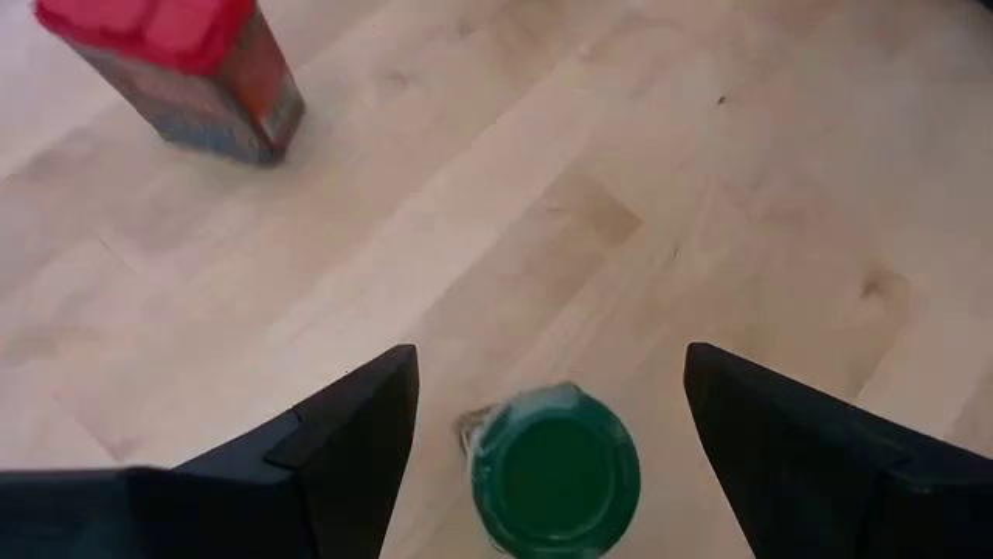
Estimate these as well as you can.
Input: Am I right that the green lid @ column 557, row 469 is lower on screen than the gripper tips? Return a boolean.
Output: true
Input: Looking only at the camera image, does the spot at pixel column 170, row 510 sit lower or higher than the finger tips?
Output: lower
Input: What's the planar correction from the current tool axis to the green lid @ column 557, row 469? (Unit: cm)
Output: right: 0.4 cm; down: 3.2 cm
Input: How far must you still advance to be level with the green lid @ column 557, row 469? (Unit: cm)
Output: 0.6 cm
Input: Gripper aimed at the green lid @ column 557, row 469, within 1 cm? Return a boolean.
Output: false
